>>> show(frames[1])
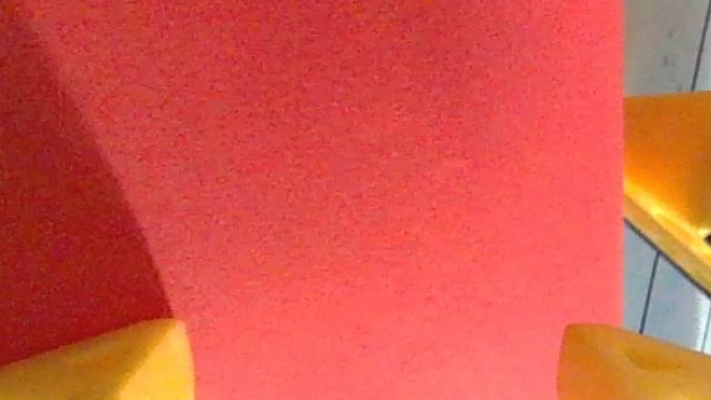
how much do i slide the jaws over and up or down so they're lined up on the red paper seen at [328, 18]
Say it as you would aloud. Left: one centimetre, up: three centimetres.
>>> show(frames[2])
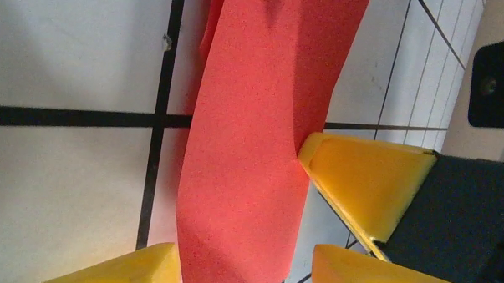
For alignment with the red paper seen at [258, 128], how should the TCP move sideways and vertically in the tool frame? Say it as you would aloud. Right: one centimetre, up: two centimetres.
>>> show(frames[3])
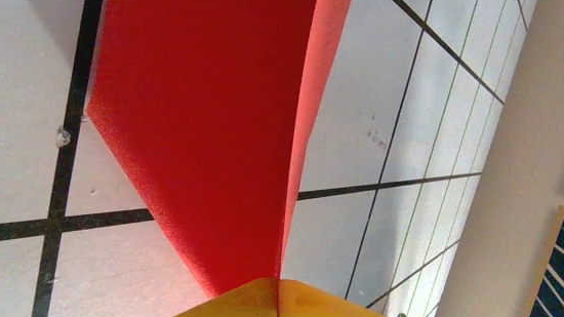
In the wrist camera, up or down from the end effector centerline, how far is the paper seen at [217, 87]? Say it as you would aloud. Up: four centimetres.
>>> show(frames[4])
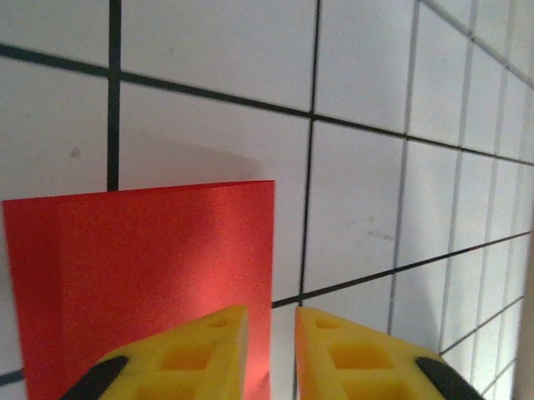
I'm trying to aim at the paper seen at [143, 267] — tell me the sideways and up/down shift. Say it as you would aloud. Left: four centimetres, up: one centimetre.
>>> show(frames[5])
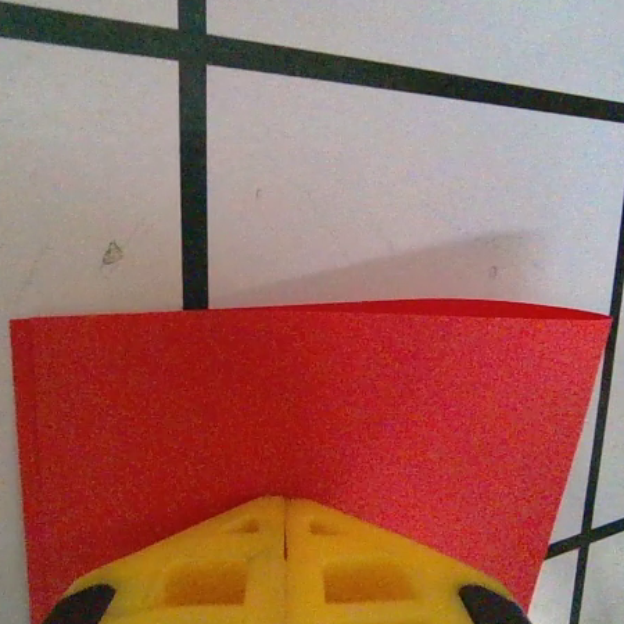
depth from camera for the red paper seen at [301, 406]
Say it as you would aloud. Eight centimetres.
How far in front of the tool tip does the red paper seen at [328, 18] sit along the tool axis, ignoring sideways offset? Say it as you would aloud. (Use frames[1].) Four centimetres.
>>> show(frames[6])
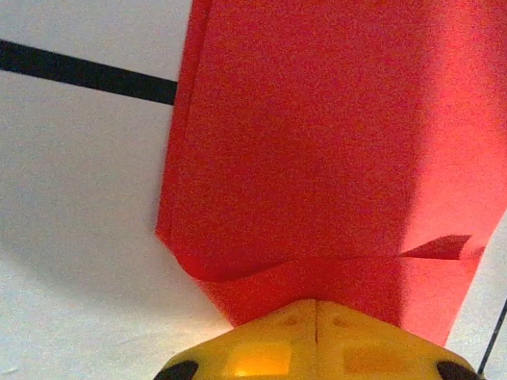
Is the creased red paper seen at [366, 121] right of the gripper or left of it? Right.
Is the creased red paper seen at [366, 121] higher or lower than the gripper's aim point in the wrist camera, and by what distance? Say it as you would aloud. Up: five centimetres.
